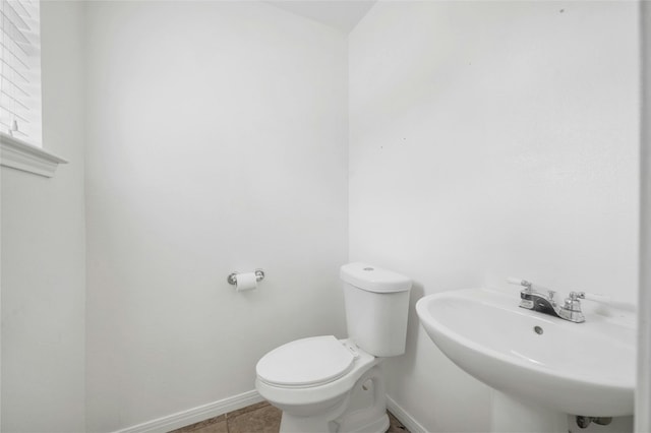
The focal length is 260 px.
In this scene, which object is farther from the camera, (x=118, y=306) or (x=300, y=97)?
(x=300, y=97)

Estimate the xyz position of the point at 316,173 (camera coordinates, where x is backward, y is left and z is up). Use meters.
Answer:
(-1.66, 0.06, 0.28)

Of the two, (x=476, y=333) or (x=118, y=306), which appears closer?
(x=476, y=333)

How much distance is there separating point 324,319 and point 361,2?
1933mm

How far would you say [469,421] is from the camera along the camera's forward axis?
1.01m

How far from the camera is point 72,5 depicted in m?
1.05

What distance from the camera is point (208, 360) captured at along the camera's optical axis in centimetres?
139

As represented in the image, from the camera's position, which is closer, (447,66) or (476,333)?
(476,333)

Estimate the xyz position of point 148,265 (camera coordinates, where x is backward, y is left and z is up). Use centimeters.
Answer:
(-126, 86, -24)

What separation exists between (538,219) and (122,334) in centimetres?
177

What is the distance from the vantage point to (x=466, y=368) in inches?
24.6

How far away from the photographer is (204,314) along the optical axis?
1372 millimetres

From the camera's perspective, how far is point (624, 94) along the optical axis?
2.15 feet

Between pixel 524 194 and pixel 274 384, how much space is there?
1.14m

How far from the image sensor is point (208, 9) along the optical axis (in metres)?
1.37

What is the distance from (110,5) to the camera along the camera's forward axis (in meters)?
1.18

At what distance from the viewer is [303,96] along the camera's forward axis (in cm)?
162

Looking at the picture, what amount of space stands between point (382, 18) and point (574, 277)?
5.00 feet

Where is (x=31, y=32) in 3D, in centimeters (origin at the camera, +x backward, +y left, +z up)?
(-85, 96, 60)

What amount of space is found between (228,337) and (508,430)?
1.26 metres

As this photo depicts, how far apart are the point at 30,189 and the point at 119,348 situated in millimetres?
836

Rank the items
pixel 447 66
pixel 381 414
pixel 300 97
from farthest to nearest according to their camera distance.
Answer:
pixel 300 97 → pixel 381 414 → pixel 447 66

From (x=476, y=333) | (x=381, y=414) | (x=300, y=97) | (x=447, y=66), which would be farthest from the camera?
(x=300, y=97)
